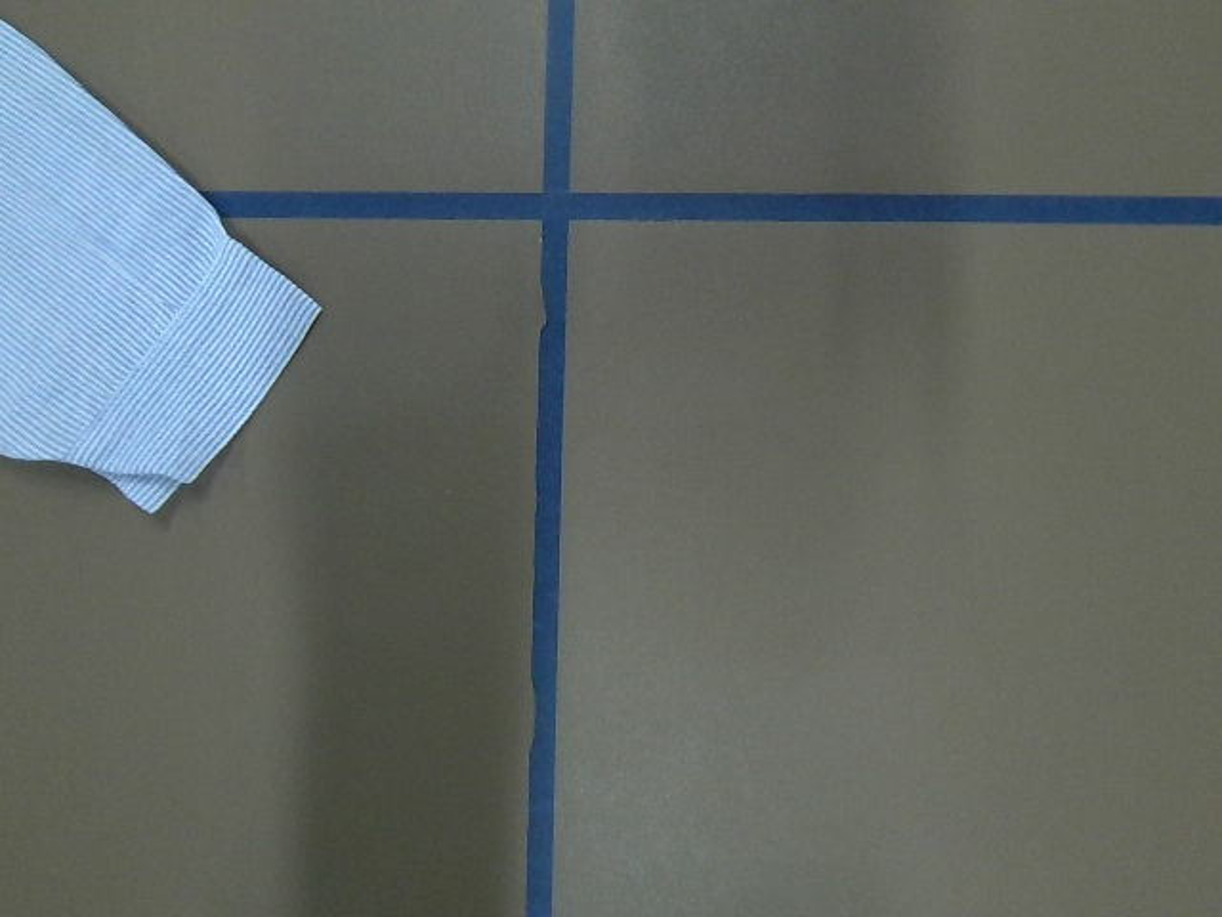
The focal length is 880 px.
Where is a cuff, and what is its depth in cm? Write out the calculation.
Position in the image: (226, 344)
Opposite edges: (120, 488), (278, 273)
Size in the image = √((278 − 120)² + (488 − 273)²) = 267 px
Physical size ≈ 10.4 cm
Distance = focal length × physical size ÷ size in the image = 880 × 10.4 ÷ 267 = 34.3 cm
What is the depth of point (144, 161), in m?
0.337
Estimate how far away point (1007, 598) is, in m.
0.324
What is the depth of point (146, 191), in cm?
33.8
